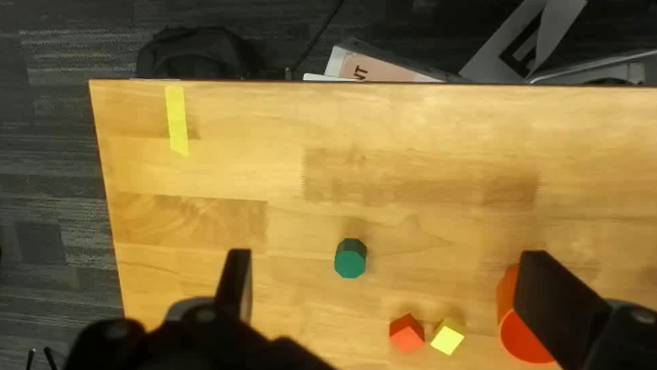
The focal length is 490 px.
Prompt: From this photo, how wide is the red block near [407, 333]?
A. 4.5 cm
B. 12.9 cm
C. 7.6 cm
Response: A

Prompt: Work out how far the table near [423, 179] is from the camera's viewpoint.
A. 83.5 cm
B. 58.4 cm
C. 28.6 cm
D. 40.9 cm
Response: B

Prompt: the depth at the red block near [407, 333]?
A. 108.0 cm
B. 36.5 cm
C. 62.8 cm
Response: C

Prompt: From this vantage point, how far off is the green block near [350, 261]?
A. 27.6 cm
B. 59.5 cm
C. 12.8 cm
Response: B

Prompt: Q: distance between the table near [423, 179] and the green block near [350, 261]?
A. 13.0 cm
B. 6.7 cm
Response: A

